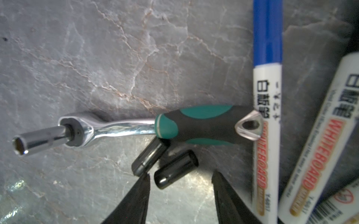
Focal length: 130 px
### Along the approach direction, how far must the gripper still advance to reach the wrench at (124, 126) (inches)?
Around 0.7 in to go.

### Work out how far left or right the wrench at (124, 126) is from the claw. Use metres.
Just about 0.042 m to the left.

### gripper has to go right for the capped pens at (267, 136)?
yep

